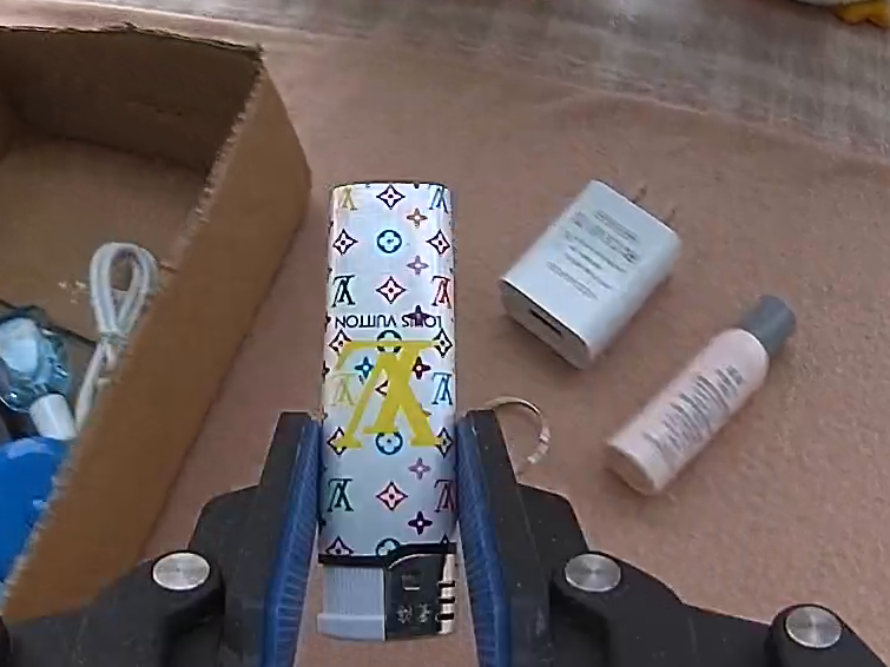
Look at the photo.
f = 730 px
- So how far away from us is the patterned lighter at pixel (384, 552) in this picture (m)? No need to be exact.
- about 0.11 m
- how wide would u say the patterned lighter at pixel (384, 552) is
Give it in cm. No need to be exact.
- about 2 cm
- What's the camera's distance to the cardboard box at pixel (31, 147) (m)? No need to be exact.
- about 0.30 m
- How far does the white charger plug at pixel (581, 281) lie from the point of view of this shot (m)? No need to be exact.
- about 0.20 m
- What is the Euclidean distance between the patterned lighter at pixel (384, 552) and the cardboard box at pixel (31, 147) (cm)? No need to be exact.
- about 27 cm
